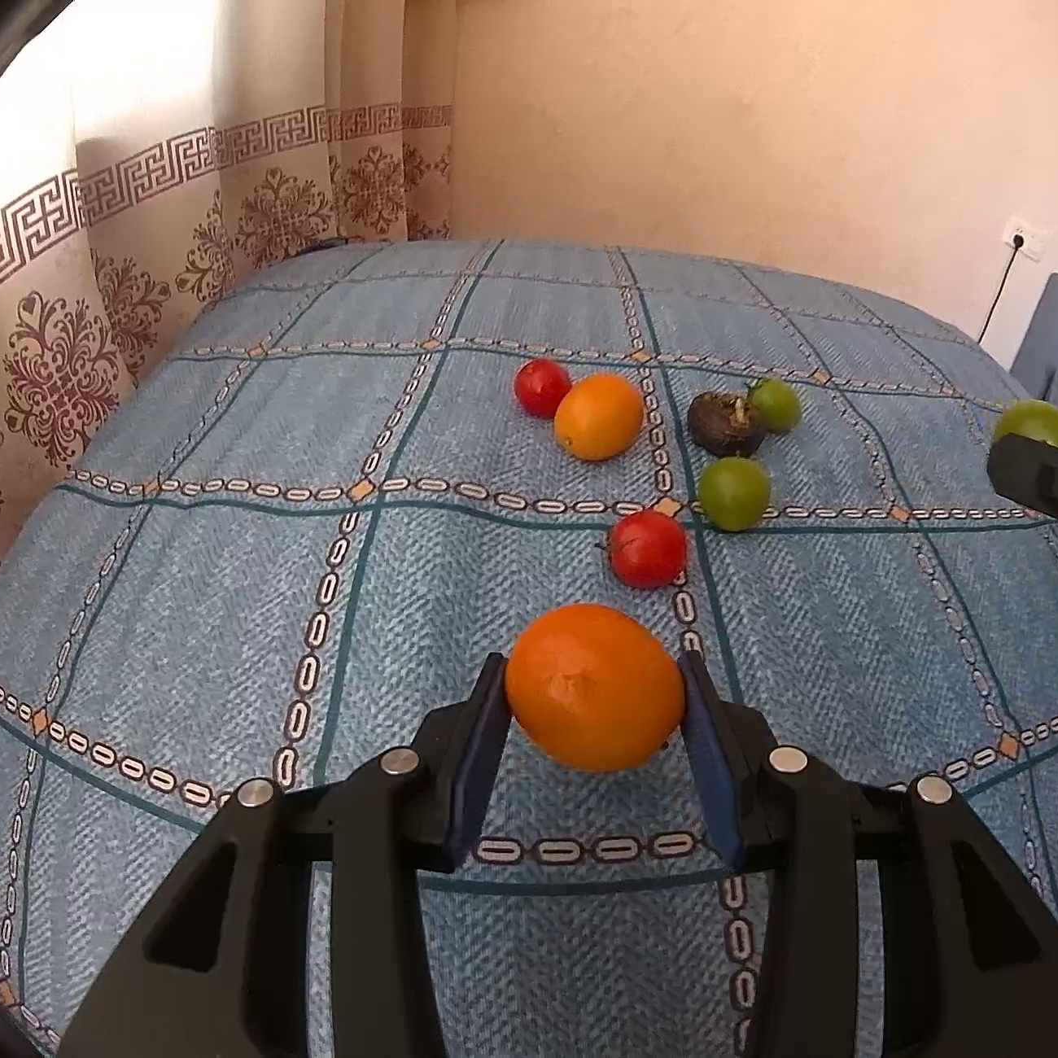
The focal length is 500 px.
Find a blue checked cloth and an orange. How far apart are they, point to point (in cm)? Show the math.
Blue checked cloth: at (289, 556), depth: about 16.2 cm
Orange: at (596, 692), depth: about 9.7 cm
Difference in the image plane: about 11.6 cm
Depth difference = 16.2 - 9.7 = 6.5 cm
Distance = sqrt(difference in the image plane^2 + depth difference^2) = sqrt(11.6^2 + 6.5^2) = 13.3 cm
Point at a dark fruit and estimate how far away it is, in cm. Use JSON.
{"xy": [727, 424], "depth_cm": 22.0}
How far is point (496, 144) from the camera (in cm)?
82.8
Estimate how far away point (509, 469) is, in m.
0.21
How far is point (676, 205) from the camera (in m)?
0.94
